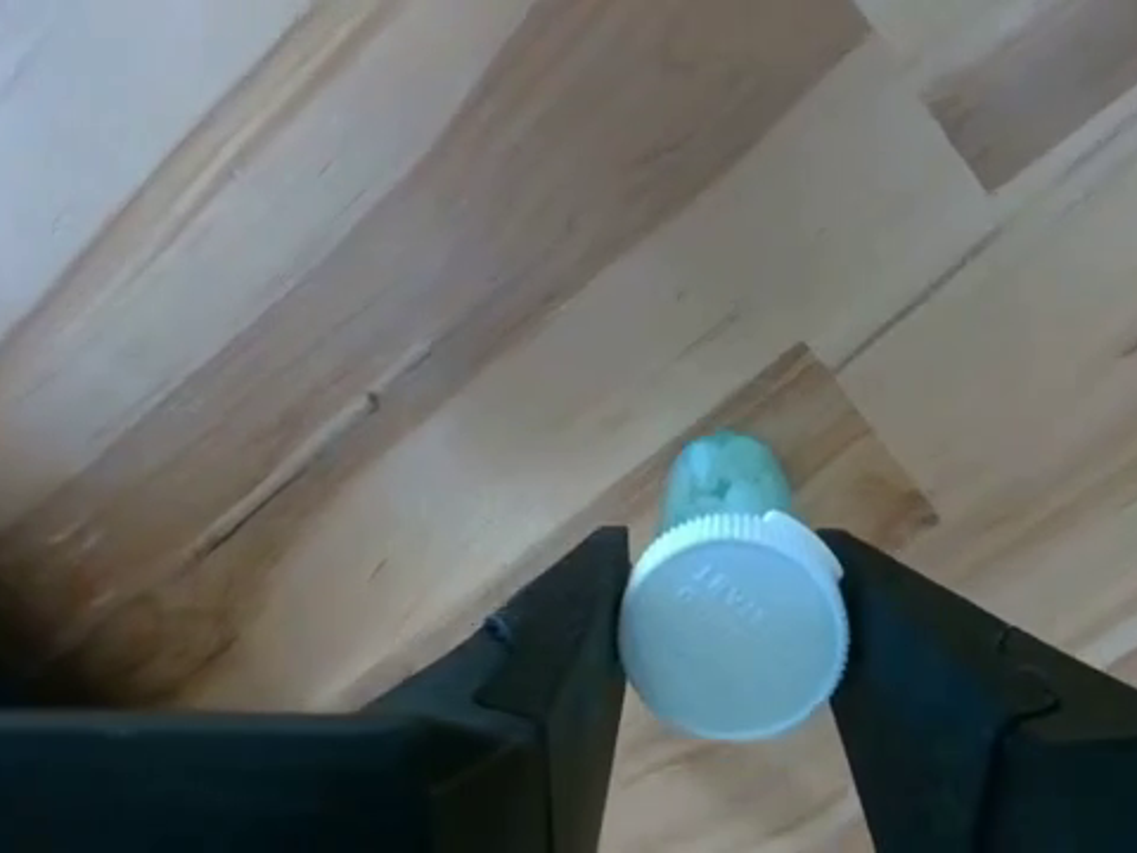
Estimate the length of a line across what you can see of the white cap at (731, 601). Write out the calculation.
True span ~ 2.5 cm
Opposite edges: (728, 514), (737, 739)
Span in the image = sqrt((737 - 728)**2 + (739 - 514)**2) = 225 px
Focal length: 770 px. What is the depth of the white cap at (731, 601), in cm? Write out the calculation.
Distance from the camera = focal length * true span / span in the image = 770 * 2.5 / 225 = 8.6 cm
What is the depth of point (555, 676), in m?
0.064
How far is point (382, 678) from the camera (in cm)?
16.4
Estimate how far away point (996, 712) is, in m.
0.062
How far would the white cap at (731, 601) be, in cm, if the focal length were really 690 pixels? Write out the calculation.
Distance from the camera = focal length * true span / span in the image = 690 * 2.5 / 225 = 7.7 cm
